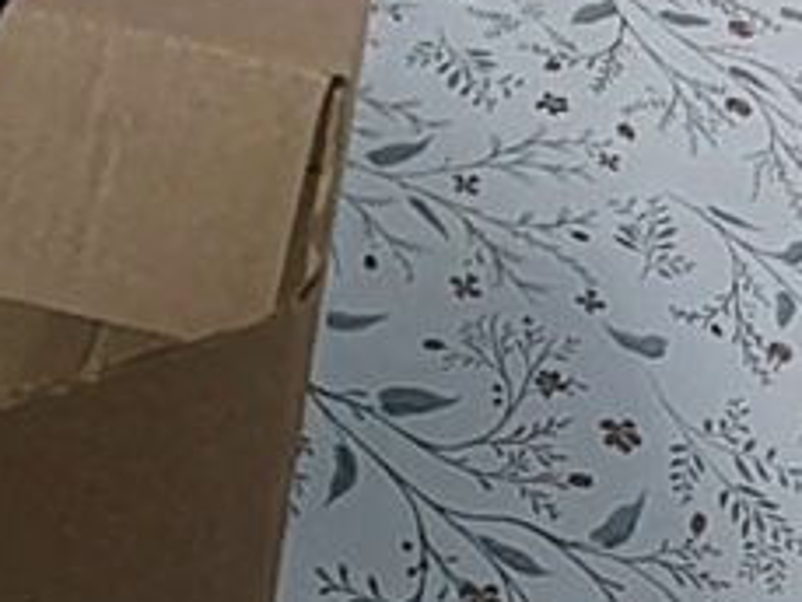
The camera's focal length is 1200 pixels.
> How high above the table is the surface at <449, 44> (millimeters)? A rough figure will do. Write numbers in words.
Zero millimetres
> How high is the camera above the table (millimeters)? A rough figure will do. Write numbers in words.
Three hundred eighty-one millimetres
